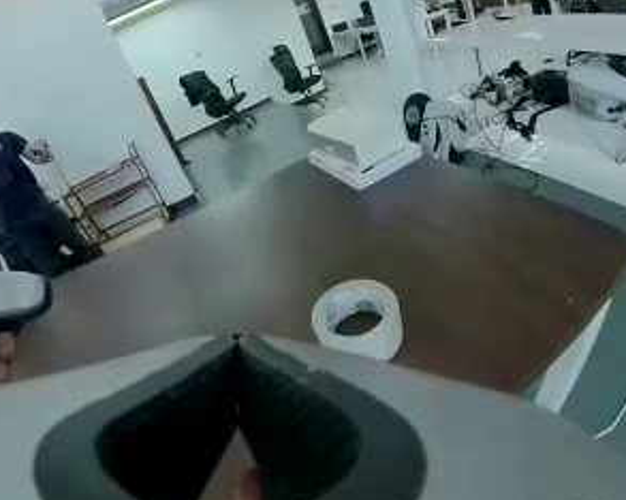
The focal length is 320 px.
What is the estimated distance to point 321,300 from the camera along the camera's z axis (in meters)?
0.461

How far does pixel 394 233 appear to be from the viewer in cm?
60.2

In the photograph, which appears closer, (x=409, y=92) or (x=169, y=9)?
(x=409, y=92)

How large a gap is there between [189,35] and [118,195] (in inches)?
138.44

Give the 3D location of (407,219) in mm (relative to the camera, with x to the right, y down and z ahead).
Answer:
(179, -55, 622)

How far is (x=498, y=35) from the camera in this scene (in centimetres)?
162.4

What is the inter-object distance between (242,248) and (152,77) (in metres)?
5.101

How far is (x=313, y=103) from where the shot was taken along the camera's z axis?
5092mm

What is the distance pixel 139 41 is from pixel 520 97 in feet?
16.819

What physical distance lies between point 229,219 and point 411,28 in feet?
6.622

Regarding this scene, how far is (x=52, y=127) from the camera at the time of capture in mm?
1920

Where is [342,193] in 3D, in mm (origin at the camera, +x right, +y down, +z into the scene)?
(73, -131, 766)

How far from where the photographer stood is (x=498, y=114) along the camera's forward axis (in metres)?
1.760

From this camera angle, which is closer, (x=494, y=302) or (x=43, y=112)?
(x=494, y=302)

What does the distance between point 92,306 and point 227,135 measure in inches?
184.69

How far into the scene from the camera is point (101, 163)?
7.532 feet

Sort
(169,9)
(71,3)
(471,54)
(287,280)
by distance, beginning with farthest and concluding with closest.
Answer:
1. (169,9)
2. (471,54)
3. (71,3)
4. (287,280)

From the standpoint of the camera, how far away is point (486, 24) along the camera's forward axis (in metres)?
1.918

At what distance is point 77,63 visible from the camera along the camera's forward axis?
72.84 inches

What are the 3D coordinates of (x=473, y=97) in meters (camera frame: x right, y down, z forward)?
(1.092, -0.939, 1.937)

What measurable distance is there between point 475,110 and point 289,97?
4298 mm

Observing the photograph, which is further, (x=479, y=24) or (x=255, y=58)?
(x=255, y=58)

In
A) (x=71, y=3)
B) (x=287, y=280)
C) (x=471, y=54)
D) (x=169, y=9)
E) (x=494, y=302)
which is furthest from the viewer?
(x=169, y=9)
